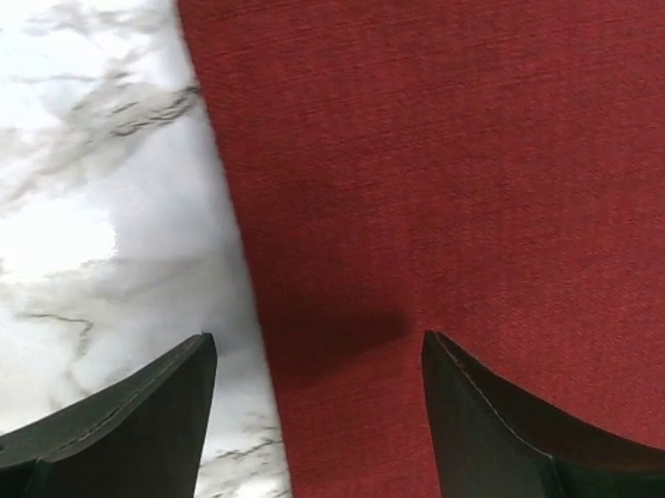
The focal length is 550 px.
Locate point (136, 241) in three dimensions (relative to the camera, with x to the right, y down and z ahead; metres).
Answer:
(-0.048, -0.002, 0.136)

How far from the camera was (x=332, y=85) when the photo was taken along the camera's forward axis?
127mm

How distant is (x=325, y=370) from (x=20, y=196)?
90 mm

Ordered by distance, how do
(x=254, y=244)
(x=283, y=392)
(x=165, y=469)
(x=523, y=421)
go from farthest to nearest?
(x=283, y=392) > (x=254, y=244) > (x=165, y=469) > (x=523, y=421)

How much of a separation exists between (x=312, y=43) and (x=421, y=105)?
2.9 cm

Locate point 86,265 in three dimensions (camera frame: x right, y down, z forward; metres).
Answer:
(-0.061, 0.004, 0.136)

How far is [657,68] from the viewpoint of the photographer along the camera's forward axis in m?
0.138

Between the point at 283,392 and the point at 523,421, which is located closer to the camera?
the point at 523,421

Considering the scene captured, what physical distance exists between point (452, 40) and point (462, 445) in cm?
8.8

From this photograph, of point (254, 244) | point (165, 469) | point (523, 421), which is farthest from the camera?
point (254, 244)

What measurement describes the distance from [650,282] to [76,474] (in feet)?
0.536

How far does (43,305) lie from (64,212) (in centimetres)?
2.6

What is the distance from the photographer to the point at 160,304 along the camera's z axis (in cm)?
14.4

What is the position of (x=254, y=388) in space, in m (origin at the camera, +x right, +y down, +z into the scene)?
(-0.023, 0.041, 0.161)

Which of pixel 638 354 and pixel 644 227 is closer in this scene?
pixel 644 227

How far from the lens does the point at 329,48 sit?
124 mm

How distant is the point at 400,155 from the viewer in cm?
13.6

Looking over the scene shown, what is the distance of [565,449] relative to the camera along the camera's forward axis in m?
0.071

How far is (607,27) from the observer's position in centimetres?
13.2

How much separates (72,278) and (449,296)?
3.93 inches

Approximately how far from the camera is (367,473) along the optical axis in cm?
18.1

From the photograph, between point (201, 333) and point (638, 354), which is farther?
point (638, 354)

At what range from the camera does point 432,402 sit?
0.134m
